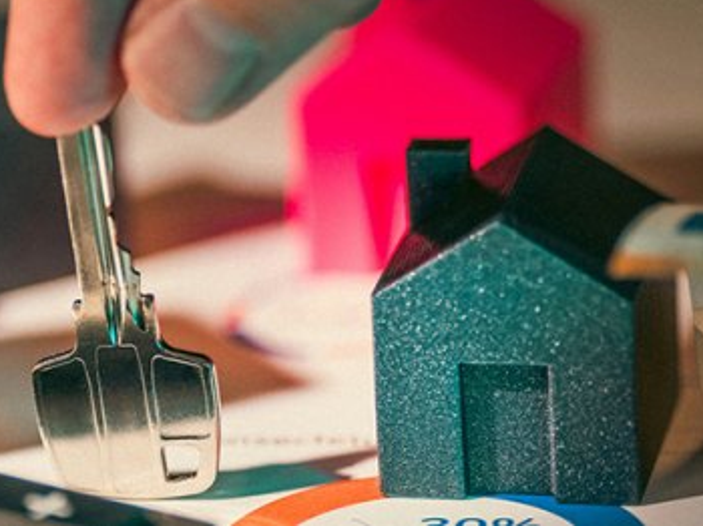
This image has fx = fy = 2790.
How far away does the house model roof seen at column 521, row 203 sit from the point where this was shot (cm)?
About 36.4 cm.
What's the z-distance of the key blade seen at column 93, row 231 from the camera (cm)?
38.0 cm from the camera.
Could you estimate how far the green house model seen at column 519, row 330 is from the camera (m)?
Somewhere near 0.360 m.
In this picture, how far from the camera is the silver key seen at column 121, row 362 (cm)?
37.8 cm from the camera.
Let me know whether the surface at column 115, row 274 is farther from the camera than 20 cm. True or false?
True
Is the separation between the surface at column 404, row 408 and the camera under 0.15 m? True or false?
False
